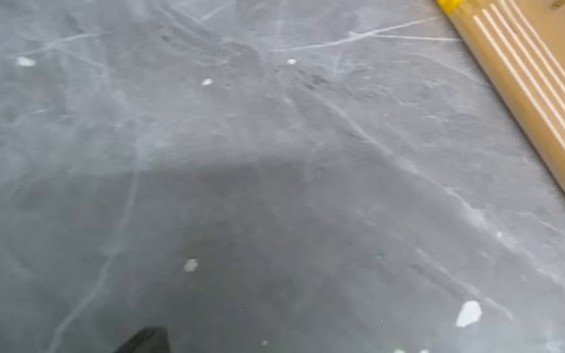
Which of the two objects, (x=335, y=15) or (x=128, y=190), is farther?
(x=335, y=15)

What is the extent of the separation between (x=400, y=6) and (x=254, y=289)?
153 millimetres

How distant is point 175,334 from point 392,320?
8.4cm

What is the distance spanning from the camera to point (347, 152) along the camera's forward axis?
21.2cm

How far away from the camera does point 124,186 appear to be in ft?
0.666

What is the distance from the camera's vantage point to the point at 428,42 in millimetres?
230

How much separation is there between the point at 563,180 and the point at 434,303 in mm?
90

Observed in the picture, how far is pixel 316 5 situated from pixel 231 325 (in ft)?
0.473

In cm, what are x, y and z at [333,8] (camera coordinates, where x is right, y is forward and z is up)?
(2.6, 22.9, 8.3)

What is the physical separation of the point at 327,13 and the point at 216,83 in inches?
2.61

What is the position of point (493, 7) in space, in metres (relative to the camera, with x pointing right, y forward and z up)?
(0.110, 0.210, 0.083)

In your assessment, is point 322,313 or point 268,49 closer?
point 322,313

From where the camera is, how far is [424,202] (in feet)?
0.687

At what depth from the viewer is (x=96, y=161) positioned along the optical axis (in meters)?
0.205

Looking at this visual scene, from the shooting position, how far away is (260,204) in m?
0.205

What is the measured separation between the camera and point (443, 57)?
0.749ft

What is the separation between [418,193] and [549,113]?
0.255 feet

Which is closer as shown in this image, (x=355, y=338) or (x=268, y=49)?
(x=355, y=338)

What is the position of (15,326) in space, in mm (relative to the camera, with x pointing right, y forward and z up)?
(-87, 191, -45)

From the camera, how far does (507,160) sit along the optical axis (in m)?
0.218

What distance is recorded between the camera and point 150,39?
218mm
